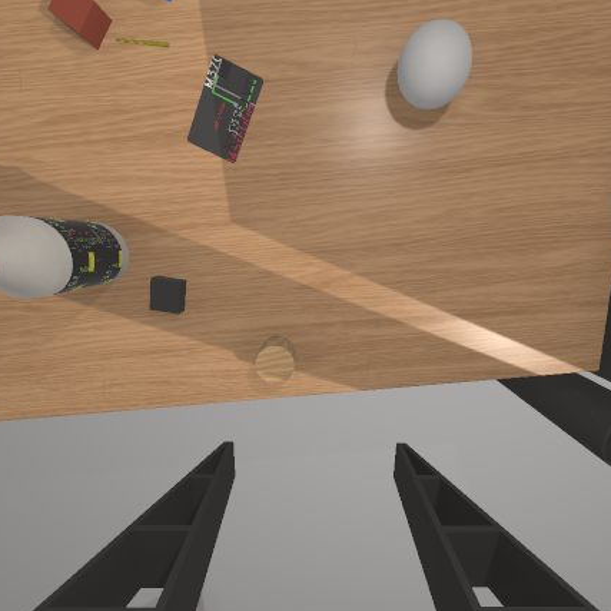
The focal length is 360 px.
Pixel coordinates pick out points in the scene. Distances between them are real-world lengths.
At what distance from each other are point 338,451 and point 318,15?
1466mm

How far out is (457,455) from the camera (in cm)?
150.5

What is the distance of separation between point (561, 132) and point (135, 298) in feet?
1.671

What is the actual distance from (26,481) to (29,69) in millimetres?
1821

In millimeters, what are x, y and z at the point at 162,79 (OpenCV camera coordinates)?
(-145, -225, 393)

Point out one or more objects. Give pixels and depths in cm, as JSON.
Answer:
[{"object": "ball", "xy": [434, 63], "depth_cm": 32.8}, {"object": "card", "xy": [225, 109], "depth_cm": 39.6}, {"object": "cube", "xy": [79, 13], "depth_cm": 35.7}, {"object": "bottle", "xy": [35, 256], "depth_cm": 29.2}, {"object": "block", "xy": [168, 294], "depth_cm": 41.0}, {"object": "cylinder", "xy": [275, 359], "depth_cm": 39.7}]

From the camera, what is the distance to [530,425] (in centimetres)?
147.6

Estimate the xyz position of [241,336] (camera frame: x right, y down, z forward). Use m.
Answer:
(-0.079, 0.041, 0.439)

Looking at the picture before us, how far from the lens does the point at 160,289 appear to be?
40.9 cm

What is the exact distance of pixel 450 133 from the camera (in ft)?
1.303

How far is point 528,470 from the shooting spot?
1.514 metres

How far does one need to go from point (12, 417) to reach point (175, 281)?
0.297m

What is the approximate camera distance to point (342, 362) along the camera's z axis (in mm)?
443

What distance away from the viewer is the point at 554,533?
61.94 inches

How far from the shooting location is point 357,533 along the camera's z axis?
1582 mm
